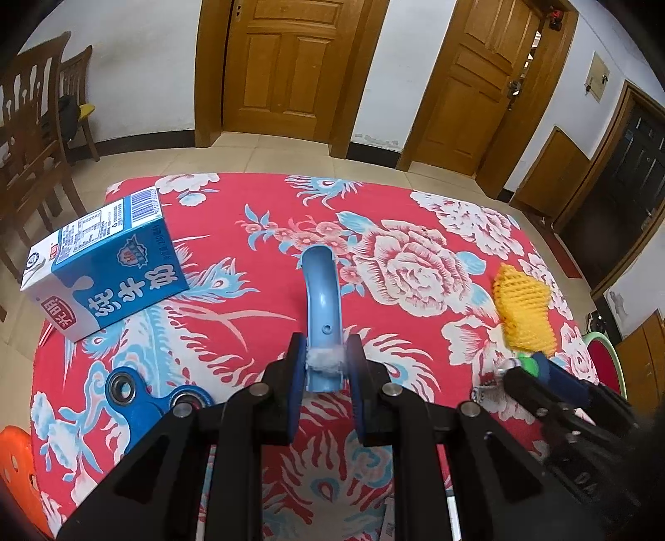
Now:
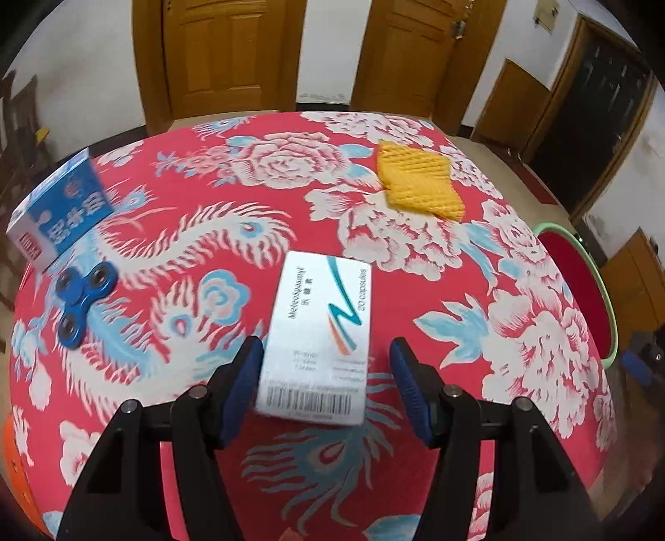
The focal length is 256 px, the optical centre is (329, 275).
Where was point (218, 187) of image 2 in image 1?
[345, 297]
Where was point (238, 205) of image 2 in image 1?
[376, 335]
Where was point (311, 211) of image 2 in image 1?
[450, 352]
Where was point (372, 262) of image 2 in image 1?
[495, 413]
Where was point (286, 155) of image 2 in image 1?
[413, 261]
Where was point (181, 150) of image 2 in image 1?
[279, 214]
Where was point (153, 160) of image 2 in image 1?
[239, 217]
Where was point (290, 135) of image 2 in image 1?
[408, 228]
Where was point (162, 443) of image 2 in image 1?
out of view
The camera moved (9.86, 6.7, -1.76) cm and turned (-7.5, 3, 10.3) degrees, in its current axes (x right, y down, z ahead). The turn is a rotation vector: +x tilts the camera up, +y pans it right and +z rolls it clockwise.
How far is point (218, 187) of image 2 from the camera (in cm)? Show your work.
Same point in image 1: (345, 297)
Lens distortion: too large to triangulate
Depth ≈ 19.7 cm
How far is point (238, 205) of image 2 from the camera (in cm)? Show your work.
Same point in image 1: (376, 335)
Lens distortion: too large to triangulate
Depth ≈ 18.8 cm
